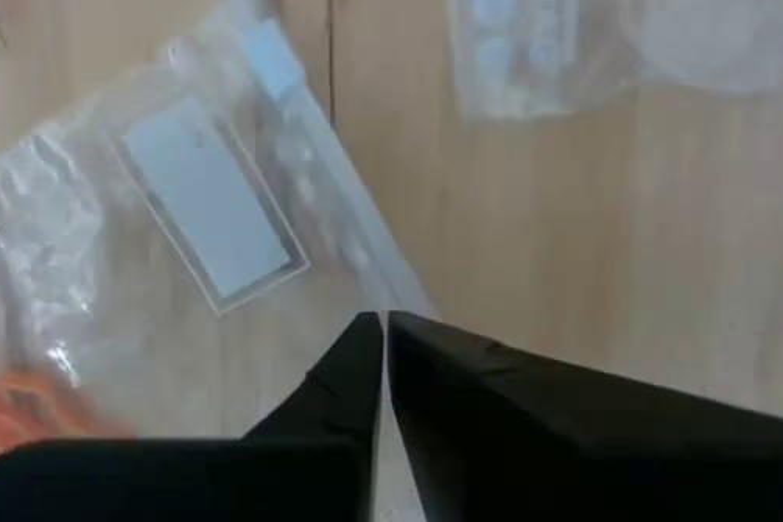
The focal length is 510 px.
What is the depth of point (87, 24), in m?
0.121
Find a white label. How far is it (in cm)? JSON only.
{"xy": [179, 153], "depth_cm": 12.4}
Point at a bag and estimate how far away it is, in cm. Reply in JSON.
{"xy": [120, 290], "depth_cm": 13.1}
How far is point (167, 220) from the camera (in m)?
0.127
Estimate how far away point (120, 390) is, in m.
0.135
